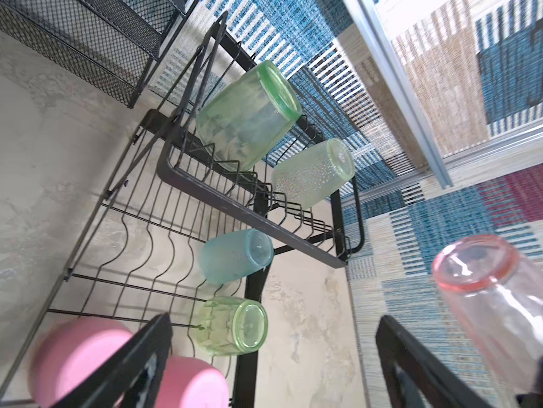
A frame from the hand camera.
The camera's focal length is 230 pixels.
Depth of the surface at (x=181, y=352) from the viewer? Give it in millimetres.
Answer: The surface at (x=181, y=352) is at a depth of 341 millimetres.
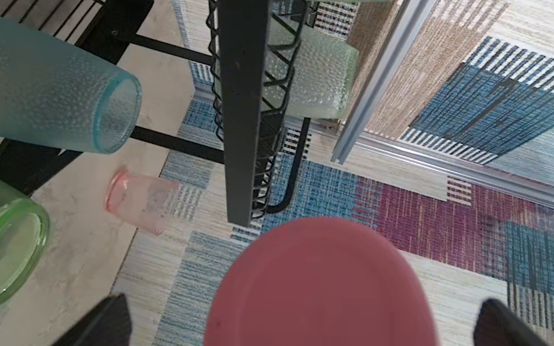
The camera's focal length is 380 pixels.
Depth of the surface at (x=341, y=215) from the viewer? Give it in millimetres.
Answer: The surface at (x=341, y=215) is at a depth of 885 millimetres.
